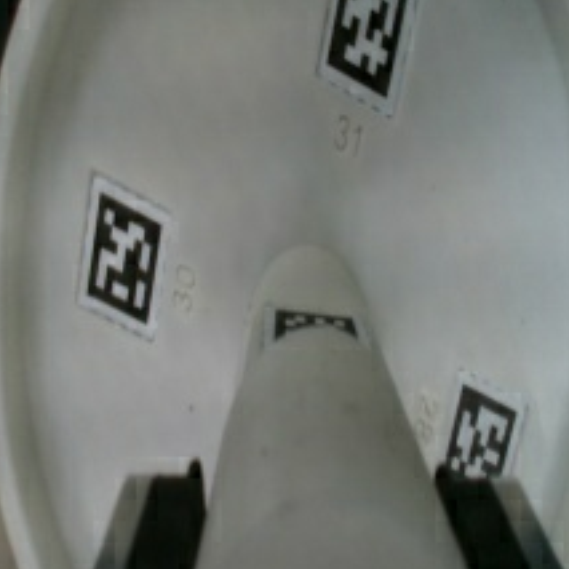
How far back from the lens is the disc @ column 228, row 148, in centimetres? No need to be exact. Spell it out.
fourteen centimetres
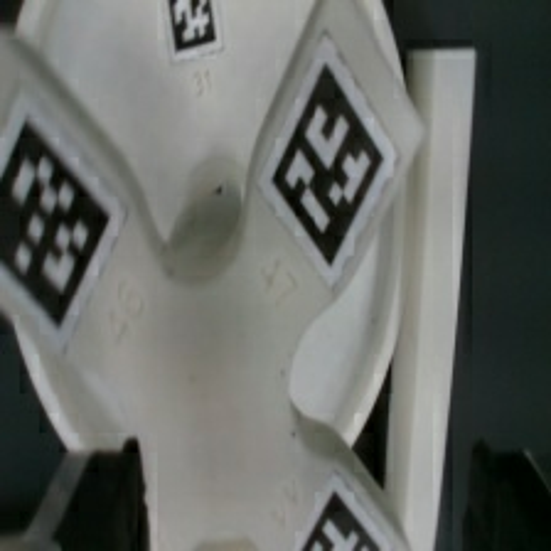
How far back from the lens is the disc @ column 370, row 370, in centimetres? No need to be exact. Spell it out.
twenty-two centimetres
